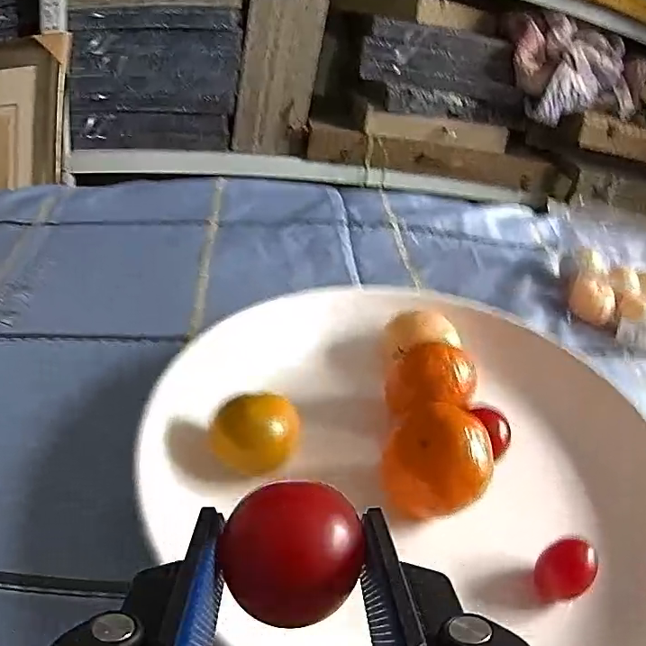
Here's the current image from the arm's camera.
> Please state whether the yellow tomato near [254, 433] is down or up from the red tomato near [292, 551] in the image frame.
up
> To reach the yellow tomato near [254, 433], which way would the white plate near [632, 490] need to slide across the image, right or left?
left
> Would the gripper, opening to 5 centimeters, be wide enough for the red tomato near [292, 551]? Return a boolean.
True
> Taking the white plate near [632, 490] as the fixed target, in which direction, right or left, must the red tomato near [292, 551] travel within the frame?
right
